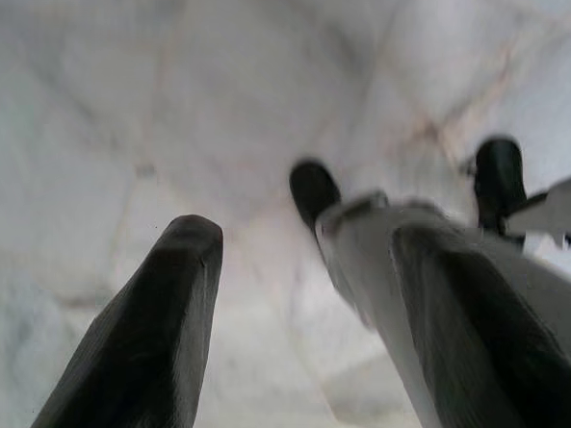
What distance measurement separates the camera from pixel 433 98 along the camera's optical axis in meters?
0.607

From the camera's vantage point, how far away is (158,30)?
1.947 ft

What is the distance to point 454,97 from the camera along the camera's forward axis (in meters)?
0.607

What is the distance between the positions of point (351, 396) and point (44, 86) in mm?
731

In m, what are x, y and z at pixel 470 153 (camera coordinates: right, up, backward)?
(0.296, 0.097, -0.622)

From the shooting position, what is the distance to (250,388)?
68.4cm

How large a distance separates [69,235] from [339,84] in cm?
50.3

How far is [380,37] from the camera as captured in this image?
59.1cm

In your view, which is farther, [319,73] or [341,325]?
[341,325]

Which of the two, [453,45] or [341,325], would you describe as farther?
[341,325]

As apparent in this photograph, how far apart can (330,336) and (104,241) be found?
413 millimetres

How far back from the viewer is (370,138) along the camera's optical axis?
0.615 metres

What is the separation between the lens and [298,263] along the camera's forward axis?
647mm

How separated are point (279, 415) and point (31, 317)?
46.4cm

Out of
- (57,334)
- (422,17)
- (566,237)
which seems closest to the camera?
(566,237)

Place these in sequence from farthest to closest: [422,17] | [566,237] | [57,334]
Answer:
[57,334] > [422,17] > [566,237]

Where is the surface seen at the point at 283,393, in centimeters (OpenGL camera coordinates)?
(-0.3, -31.8, -68.8)

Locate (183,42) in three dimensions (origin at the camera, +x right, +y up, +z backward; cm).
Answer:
(-15.7, 26.4, -59.5)

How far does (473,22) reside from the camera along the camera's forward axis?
23.20 inches

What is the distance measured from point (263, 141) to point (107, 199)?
273 mm

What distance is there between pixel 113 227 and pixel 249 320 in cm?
27.6

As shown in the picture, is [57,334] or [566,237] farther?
[57,334]

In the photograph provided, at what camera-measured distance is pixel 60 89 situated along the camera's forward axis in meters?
0.611
